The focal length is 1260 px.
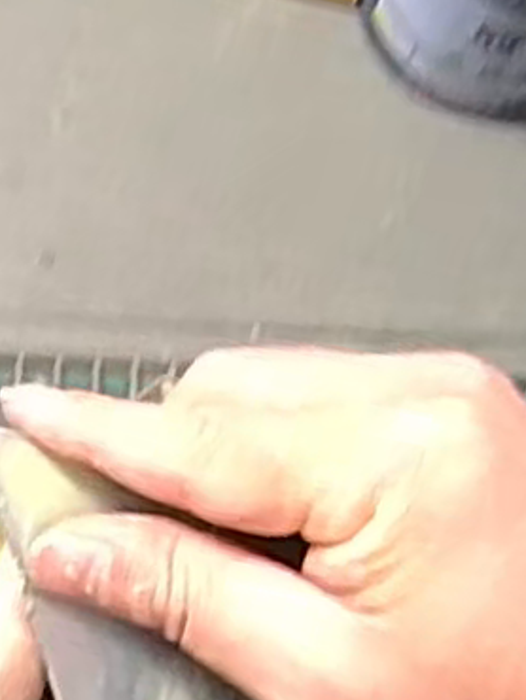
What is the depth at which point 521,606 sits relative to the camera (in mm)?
204

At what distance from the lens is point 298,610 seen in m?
0.220

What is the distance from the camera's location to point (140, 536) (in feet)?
0.758

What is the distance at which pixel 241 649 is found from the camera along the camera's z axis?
0.735ft

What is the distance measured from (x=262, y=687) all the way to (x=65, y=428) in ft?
0.192

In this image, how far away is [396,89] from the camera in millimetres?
1393

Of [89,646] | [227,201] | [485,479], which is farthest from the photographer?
[227,201]

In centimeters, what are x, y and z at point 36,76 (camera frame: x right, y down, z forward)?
(-24.5, -29.6, 134.4)

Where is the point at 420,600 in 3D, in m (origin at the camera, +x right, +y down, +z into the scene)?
(0.025, 0.040, 0.206)

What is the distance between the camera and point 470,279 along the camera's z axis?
139.4 centimetres

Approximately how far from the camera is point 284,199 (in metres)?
1.373

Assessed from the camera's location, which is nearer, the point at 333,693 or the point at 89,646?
the point at 333,693

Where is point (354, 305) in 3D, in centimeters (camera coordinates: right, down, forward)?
(9.9, -4.9, 136.9)

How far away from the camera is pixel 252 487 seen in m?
0.217

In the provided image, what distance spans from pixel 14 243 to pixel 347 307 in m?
0.362

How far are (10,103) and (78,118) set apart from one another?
0.246ft

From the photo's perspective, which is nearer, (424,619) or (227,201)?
(424,619)

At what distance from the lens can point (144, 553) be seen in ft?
0.752

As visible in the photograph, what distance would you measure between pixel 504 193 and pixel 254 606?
4.048ft

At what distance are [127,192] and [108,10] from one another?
0.698 ft

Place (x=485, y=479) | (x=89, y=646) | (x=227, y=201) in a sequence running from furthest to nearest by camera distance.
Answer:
(x=227, y=201) > (x=89, y=646) > (x=485, y=479)
